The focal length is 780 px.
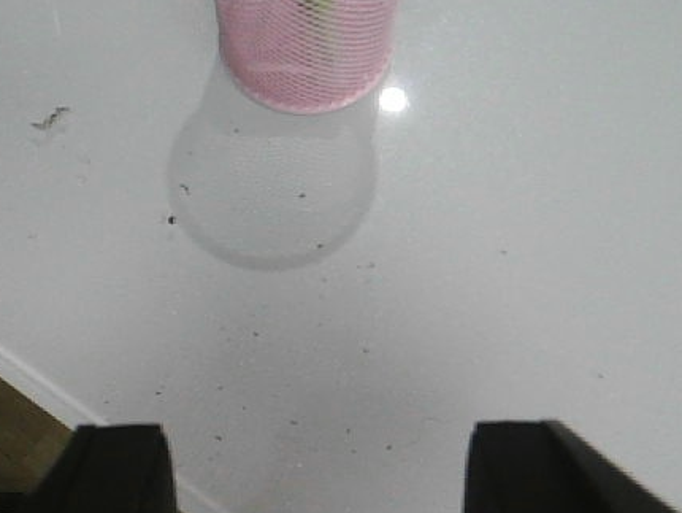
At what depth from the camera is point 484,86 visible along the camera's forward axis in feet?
1.207

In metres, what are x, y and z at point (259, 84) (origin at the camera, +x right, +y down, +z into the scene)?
(-0.036, -0.076, 0.347)

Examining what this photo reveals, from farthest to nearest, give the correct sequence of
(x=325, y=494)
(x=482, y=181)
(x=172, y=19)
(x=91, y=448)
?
(x=172, y=19)
(x=482, y=181)
(x=325, y=494)
(x=91, y=448)

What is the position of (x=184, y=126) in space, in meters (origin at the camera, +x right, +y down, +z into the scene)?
(-0.071, -0.059, 0.354)

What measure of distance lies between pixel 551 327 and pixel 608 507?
0.245 m

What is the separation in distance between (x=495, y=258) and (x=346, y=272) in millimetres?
64

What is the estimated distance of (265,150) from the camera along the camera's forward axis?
0.351 meters

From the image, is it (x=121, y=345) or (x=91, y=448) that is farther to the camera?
(x=121, y=345)

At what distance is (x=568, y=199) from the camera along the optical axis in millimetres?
349

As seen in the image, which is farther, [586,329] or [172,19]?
[172,19]

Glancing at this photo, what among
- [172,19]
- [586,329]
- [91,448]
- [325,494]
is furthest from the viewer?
[172,19]

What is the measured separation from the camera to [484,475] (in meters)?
0.103

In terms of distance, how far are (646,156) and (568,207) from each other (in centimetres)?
4.5

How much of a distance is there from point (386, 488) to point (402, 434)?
22mm

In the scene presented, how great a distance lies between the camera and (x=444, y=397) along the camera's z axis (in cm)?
31.5

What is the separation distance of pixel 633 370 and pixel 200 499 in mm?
179

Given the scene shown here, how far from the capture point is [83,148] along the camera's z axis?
347 millimetres

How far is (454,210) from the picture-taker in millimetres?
345

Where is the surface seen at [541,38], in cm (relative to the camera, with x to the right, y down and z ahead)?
(9.4, -10.3, 37.9)

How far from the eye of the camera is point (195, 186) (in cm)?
34.3

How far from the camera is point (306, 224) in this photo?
33.9 centimetres

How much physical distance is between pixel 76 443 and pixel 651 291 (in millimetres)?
284
